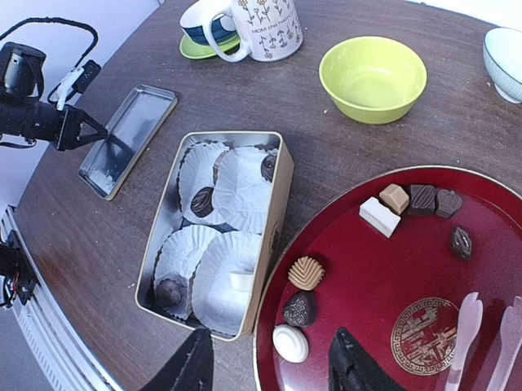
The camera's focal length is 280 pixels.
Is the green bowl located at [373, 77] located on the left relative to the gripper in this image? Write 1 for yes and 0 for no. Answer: 0
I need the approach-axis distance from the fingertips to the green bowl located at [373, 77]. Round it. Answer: About 26 centimeters
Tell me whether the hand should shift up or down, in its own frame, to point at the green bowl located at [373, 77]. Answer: Up
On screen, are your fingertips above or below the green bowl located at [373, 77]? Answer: Below
